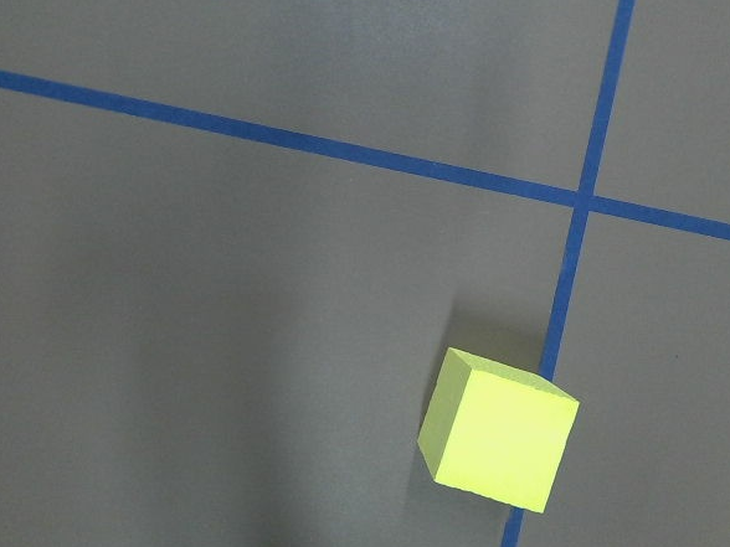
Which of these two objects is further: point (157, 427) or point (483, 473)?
point (157, 427)

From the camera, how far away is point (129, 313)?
0.341 m

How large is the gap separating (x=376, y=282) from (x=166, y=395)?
0.468 ft

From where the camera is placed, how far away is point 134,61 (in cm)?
33.2

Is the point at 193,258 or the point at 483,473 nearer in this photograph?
the point at 483,473

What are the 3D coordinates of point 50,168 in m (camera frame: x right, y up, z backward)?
(-0.183, 0.061, -0.333)

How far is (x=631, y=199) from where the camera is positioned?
354 mm

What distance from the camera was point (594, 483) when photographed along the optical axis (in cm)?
36.4

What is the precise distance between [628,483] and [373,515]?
16.4 cm

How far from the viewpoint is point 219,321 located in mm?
344

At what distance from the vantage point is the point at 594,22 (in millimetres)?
346

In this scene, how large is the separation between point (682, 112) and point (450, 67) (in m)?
0.149

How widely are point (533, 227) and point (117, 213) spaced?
250 mm

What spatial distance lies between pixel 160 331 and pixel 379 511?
0.173 meters

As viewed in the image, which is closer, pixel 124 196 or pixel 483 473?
pixel 483 473

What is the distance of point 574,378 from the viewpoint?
35.9 centimetres

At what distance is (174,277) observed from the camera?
0.341 m

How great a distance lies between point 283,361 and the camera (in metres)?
0.348

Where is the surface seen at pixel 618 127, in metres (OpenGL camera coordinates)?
(0.157, 0.091, -0.351)

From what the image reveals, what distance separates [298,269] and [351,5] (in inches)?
6.32

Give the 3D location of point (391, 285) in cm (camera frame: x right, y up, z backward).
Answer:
(1.6, -0.8, -34.9)
